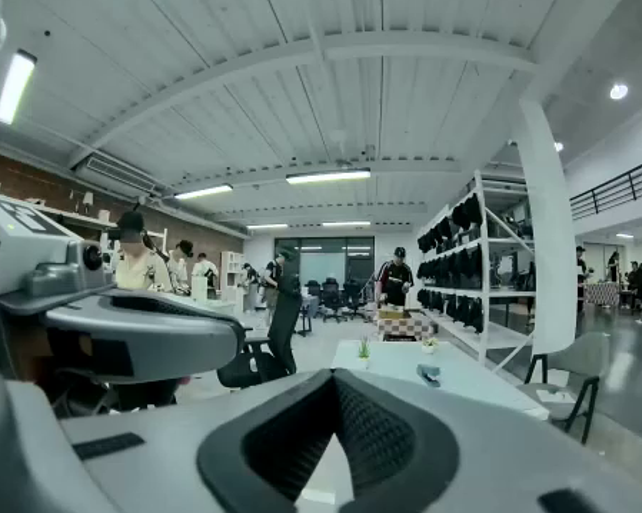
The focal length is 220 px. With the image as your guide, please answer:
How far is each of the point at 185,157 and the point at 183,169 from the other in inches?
15.50

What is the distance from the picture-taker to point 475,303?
1438mm

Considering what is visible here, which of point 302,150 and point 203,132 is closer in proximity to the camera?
point 203,132

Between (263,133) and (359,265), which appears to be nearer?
(263,133)

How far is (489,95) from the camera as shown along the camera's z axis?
4.855 ft

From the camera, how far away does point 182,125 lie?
2176mm

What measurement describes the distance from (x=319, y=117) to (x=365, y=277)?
12.212 ft

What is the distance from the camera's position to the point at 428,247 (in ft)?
9.355

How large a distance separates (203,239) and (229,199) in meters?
1.160

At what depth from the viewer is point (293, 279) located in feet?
5.522

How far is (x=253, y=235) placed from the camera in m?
5.378

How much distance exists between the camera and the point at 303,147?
2.842m

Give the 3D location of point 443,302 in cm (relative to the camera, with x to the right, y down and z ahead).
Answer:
(145.0, 53.8, 228.4)

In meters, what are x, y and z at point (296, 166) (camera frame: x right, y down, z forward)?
(-0.393, -1.431, 3.283)

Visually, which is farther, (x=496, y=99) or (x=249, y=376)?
(x=496, y=99)

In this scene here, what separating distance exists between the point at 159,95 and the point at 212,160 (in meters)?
1.510

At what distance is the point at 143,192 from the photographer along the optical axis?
130.43 inches

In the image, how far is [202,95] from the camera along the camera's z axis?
69.63 inches

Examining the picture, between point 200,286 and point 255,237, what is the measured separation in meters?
2.924

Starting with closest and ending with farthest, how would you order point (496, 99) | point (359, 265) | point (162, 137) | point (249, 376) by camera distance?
point (249, 376)
point (496, 99)
point (162, 137)
point (359, 265)

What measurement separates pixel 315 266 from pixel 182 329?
5254mm

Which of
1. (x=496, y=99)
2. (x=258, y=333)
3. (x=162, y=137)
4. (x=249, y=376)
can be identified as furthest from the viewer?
(x=258, y=333)

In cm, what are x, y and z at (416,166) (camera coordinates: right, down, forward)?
(138.8, -133.1, 285.6)
